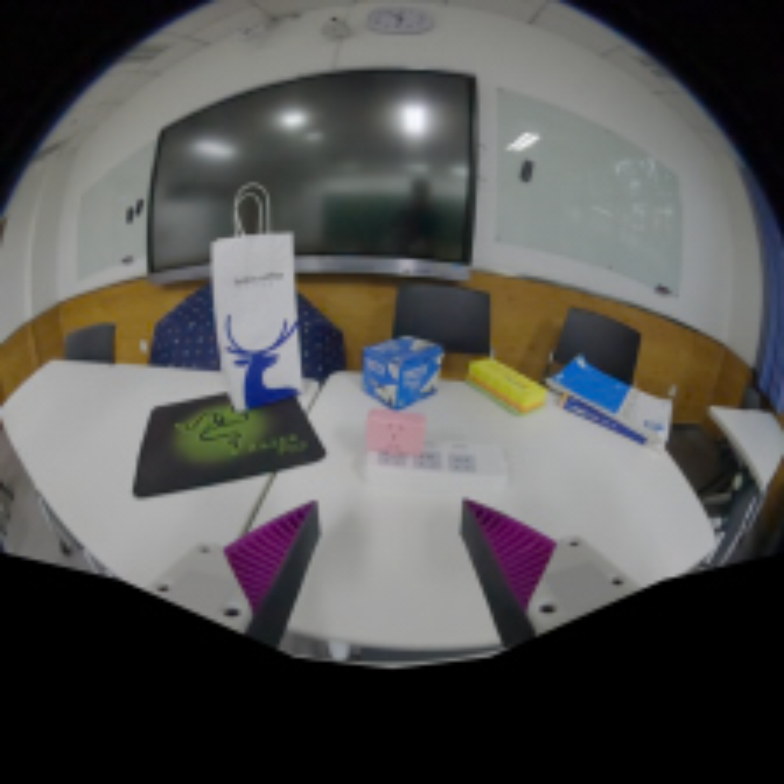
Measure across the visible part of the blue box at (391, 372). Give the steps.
Actual size ≈ 13.0 cm
Opposite edges: (365, 372), (439, 372)
Apparent size = 439 − 365 = 74 px
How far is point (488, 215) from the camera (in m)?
1.292
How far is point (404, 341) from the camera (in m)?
0.568
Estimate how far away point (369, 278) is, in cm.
146.2
